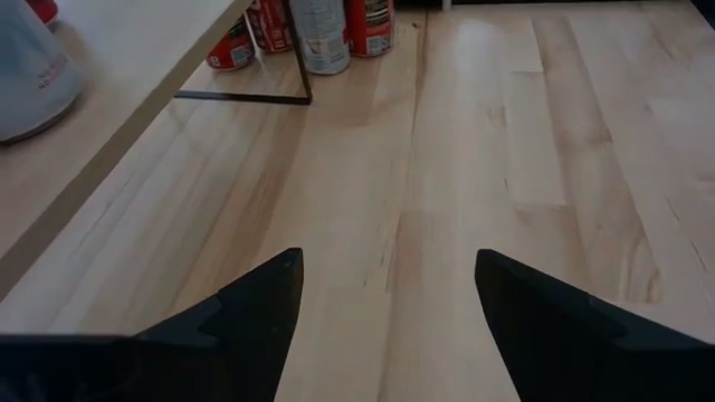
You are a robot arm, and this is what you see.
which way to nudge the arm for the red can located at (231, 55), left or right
left
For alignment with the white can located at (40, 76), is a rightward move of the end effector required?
no
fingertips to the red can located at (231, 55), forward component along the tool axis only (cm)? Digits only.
38.0
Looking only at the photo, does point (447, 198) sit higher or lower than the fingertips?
higher
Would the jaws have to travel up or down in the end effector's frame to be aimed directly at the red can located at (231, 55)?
up
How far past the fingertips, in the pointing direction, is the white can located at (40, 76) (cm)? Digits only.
7.9
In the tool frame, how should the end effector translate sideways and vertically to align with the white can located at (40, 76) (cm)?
left 15.8 and up 5.5
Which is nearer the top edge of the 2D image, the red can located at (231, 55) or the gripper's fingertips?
the red can located at (231, 55)
